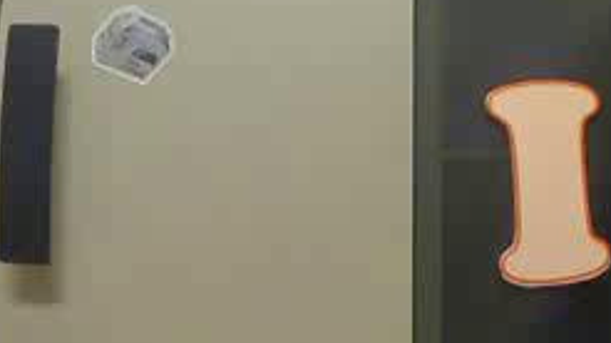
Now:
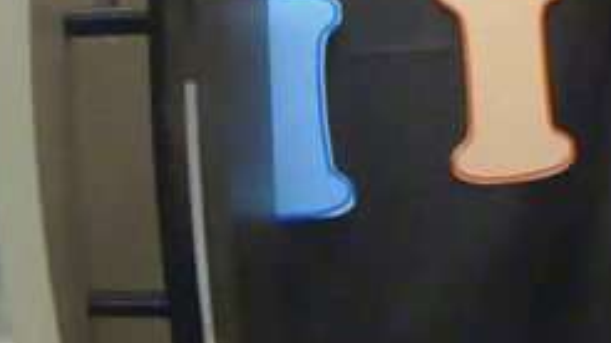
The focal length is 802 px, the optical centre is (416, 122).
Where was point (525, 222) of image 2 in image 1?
[566, 324]
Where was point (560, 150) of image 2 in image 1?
[597, 255]
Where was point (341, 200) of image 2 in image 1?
hidden
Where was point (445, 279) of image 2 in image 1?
out of view
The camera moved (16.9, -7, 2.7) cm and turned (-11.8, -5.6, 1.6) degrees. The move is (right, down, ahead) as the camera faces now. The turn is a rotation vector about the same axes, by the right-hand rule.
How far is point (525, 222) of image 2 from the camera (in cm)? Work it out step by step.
Same point in image 1: (566, 324)
Lens distortion: too large to triangulate
Depth by eye ~ 106.5 cm
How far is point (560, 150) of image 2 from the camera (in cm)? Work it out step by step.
Same point in image 1: (597, 255)
Lens distortion: too large to triangulate
Depth by eye ~ 106.7 cm
